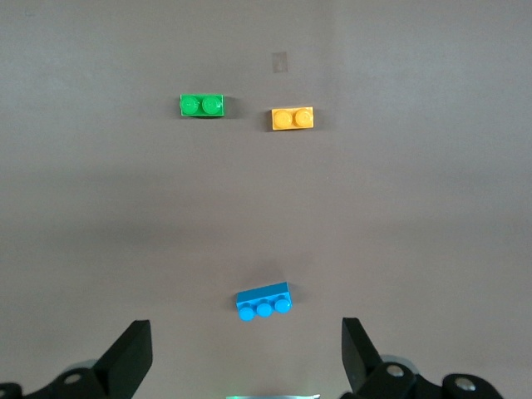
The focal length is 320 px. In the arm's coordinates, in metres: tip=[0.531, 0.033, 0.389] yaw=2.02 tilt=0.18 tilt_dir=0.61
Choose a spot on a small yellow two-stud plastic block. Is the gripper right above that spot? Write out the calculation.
Small yellow two-stud plastic block: at (285, 118)
Where the gripper would land: (255, 178)
Gap right in the image ≈ 0.049 m
Gap up in the image ≈ 0.099 m
Image right, in the arm's axes = (cos(yaw), sin(yaw)) = (cos(2.02), sin(2.02)) = (-0.434, 0.901)
Image up, in the arm's axes = (-sin(yaw), cos(yaw)) = (-0.901, -0.434)
Move = gap right × image right + gap up × image up = 0.049 × (-0.434, 0.901) + 0.099 × (-0.901, -0.434) = (-0.110, 0.001) m
New position = tip + move = (0.531, 0.033) + (-0.110, 0.001) = (0.421, 0.034) m
Length of the move = √((-0.110)² + 0.001²) = 0.110 m
Lined up (within 0.02 m)? 0.110 ≥ 0.02, so no
